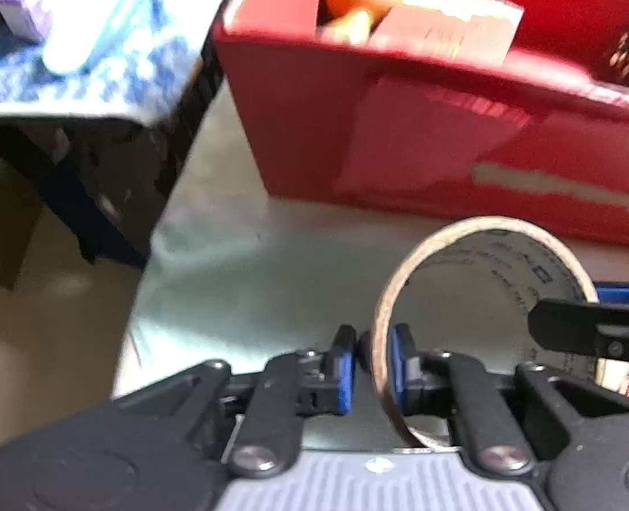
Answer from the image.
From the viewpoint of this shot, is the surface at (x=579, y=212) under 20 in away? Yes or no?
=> yes
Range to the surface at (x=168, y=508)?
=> 2.0 in
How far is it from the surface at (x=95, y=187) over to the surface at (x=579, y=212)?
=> 31.3 in
